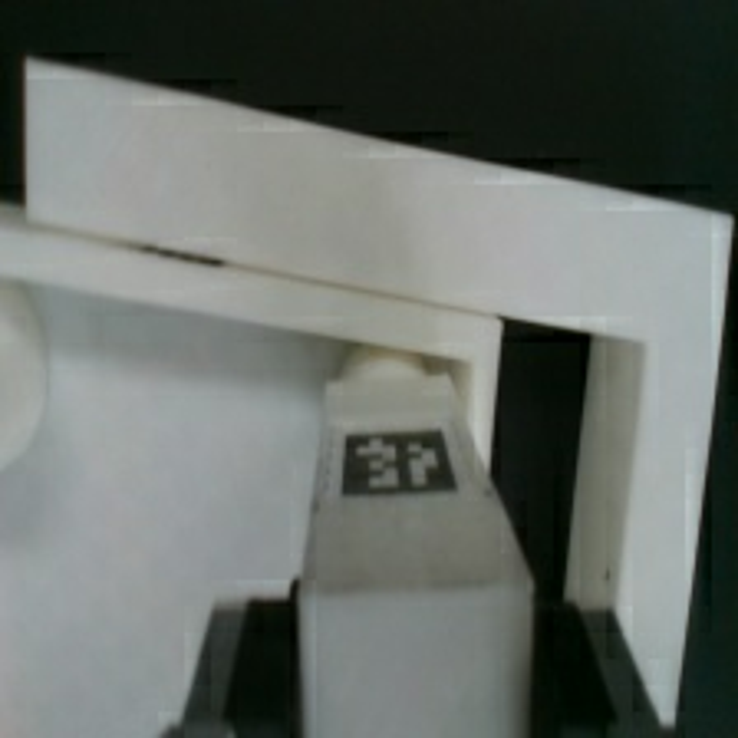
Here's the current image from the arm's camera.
[request] The surface at (x=149, y=505) is how far from the camera in centimetres? Number only.
[reply] 15.4
[request] From this vantage point, how far off is the surface at (x=584, y=364) in centimetres? Number only.
[reply] 15.7
[request] What's the z-distance of the surface at (x=568, y=90) from the camera in centimetres? Number only.
[reply] 14.9
[request] How far is the surface at (x=558, y=588) to the surface at (x=34, y=693) in centimetres? Number only.
[reply] 16.3
[request] distance from camera to the surface at (x=558, y=588) in centimetres? Number only.
[reply] 16.5
